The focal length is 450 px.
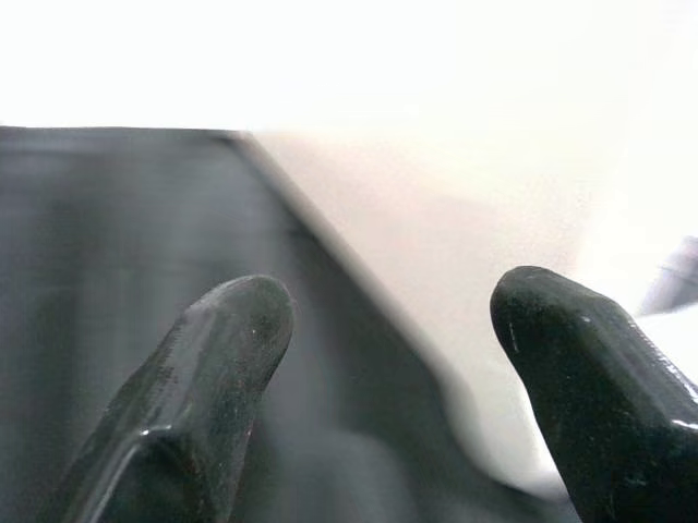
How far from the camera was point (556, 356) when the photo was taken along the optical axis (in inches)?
2.95

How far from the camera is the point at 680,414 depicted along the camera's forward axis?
0.055 m

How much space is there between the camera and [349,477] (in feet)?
0.613

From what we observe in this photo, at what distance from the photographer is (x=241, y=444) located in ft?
0.237

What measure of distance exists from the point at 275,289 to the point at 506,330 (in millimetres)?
50

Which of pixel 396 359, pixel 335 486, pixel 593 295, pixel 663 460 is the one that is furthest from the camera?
pixel 396 359

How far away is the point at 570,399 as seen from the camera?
0.070m

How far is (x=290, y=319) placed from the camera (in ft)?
0.318

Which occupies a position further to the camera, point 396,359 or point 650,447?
point 396,359

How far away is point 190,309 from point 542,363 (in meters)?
0.062

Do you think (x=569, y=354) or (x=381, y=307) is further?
(x=381, y=307)

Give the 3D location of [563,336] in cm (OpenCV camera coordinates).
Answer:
(3.5, 1.3, 7.3)

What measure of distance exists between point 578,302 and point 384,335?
0.584 ft

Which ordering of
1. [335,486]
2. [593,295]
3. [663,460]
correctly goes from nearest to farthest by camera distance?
[663,460] < [593,295] < [335,486]

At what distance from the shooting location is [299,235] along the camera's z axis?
1.081 ft

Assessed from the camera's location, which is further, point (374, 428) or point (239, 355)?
point (374, 428)

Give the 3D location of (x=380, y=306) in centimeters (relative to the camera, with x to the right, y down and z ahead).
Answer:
(1.5, 2.7, 26.6)

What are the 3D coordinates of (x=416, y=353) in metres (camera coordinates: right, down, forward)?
(0.033, 0.050, 0.237)

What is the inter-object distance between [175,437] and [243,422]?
0.018m

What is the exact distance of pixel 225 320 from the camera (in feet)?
0.239

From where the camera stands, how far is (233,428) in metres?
0.068
